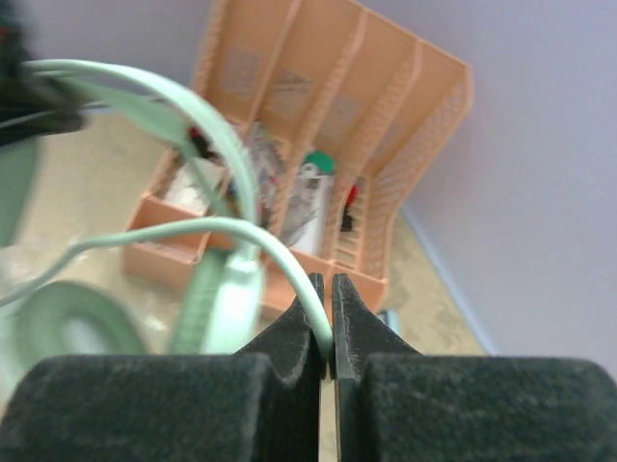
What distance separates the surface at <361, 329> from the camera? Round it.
0.09 meters
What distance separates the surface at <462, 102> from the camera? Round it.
0.53 meters
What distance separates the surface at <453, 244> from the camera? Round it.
0.71 meters
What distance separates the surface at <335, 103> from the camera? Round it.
0.65 meters
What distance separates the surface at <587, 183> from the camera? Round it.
0.51 meters
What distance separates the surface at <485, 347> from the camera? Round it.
0.69 meters
